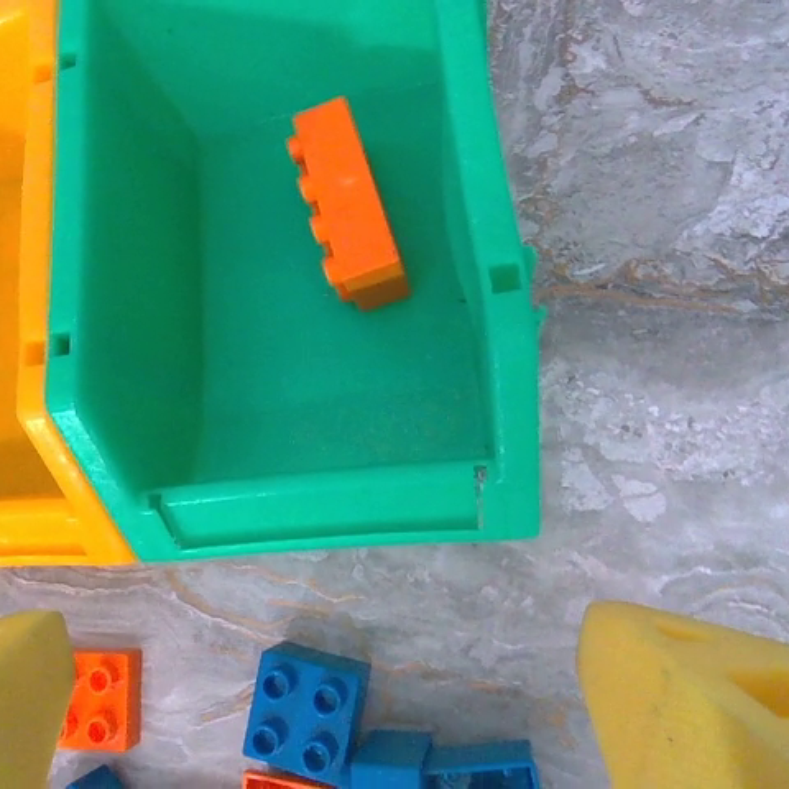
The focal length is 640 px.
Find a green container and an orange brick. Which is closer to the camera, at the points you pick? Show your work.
Green container: at (240, 411), depth ≈ 23.1 cm
Orange brick: at (365, 272), depth ≈ 19.8 cm
Comparison: 19.8 < 23.1
Answer: orange brick
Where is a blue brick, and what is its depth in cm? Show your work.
Location: (309, 691)
Edge pixels: (254, 699), (357, 725)
Span in pixels = √((357 - 254)² + (725 - 699)²) = 106 px
True span ≈ 3.2 cm
Distance = focal length × true span / span in pixels = 640 × 3.2 / 106 = 19.3 cm
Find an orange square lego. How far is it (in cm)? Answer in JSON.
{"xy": [102, 722], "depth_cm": 21.2}
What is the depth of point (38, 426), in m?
0.168
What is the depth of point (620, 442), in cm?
20.0
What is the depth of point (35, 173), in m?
0.184
